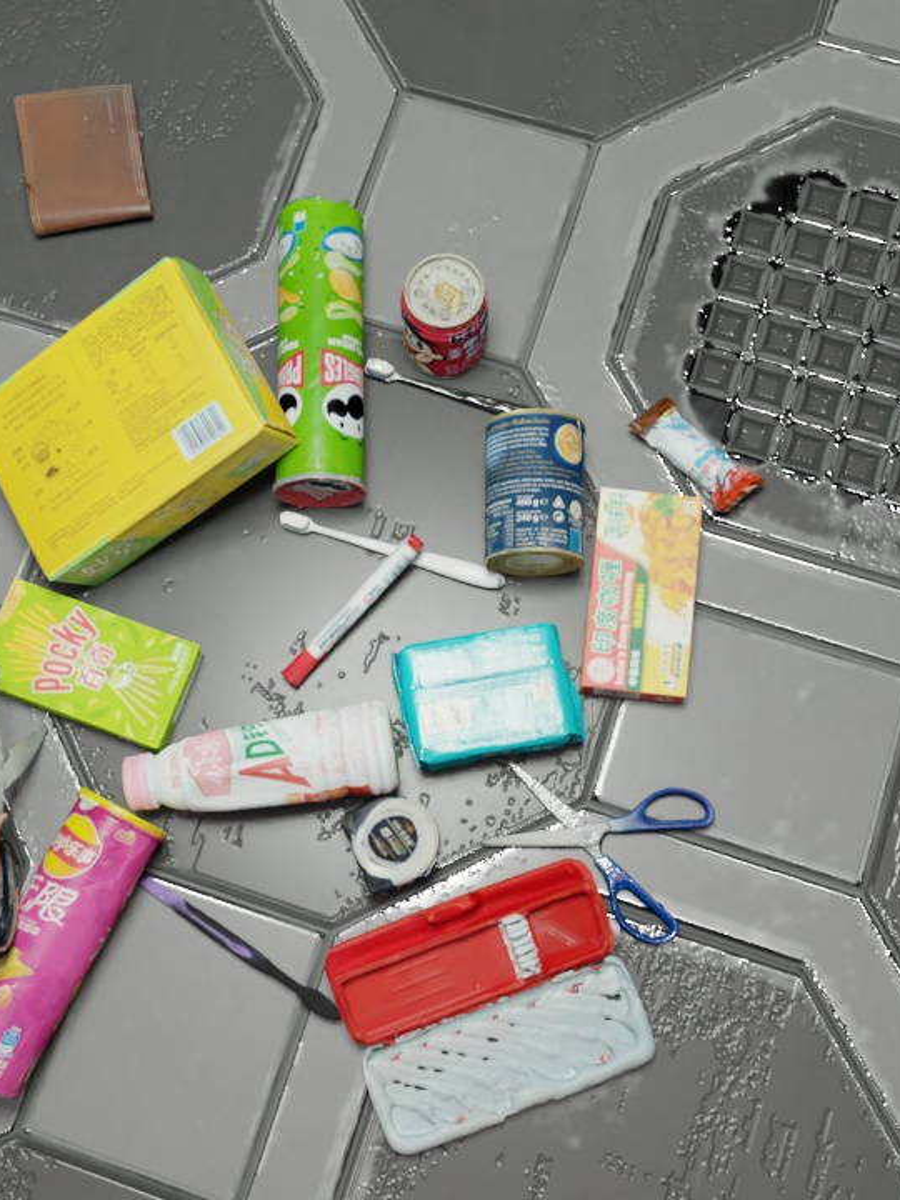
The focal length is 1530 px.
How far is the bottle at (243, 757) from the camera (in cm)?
111.0
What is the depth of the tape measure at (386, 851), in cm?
110.6
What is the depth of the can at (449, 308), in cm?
117.1
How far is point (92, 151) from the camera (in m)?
1.24
